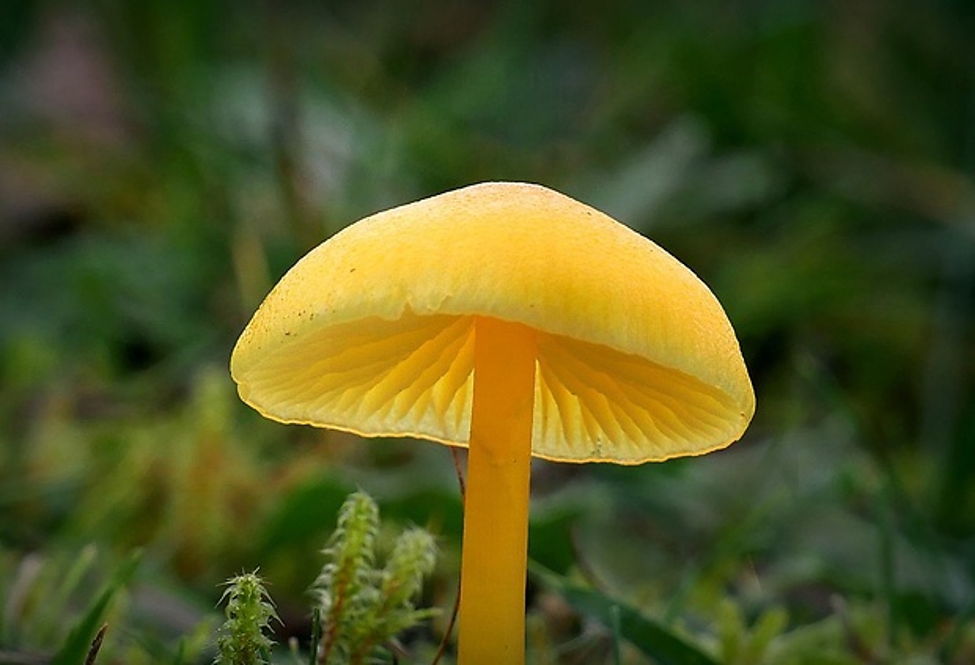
the yellow cap at pixel (x=500, y=268) distance to camera: 12.1 centimetres
the yellow cap at pixel (x=500, y=268) longest visible dimension: 3.5 centimetres
